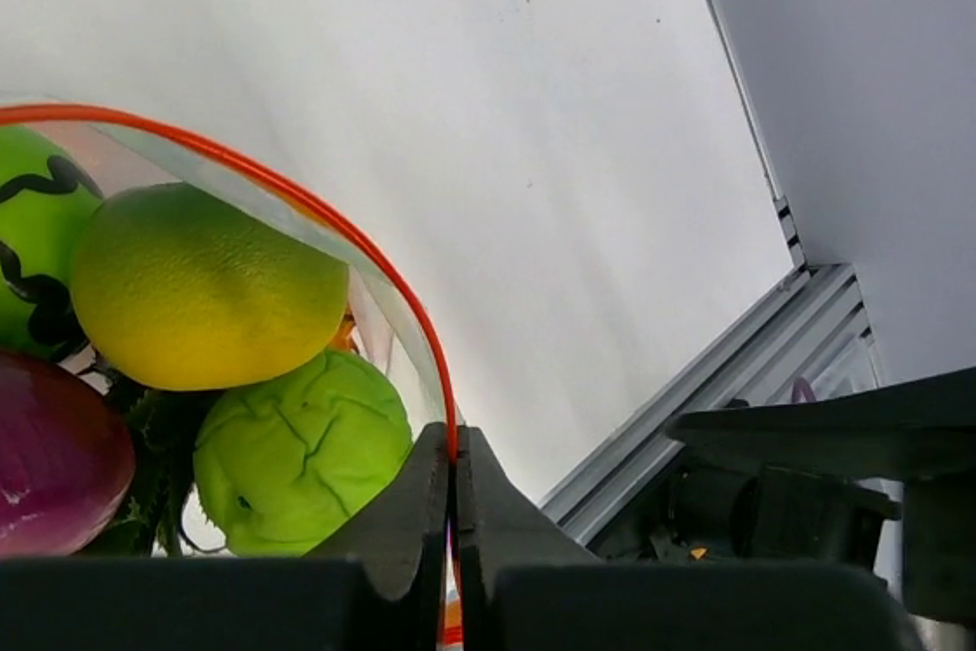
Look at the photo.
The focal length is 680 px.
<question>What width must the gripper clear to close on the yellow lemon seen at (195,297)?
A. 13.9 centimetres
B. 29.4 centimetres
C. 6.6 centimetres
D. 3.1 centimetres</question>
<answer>C.</answer>
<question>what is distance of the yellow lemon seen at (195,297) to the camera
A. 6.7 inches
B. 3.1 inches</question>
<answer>A.</answer>
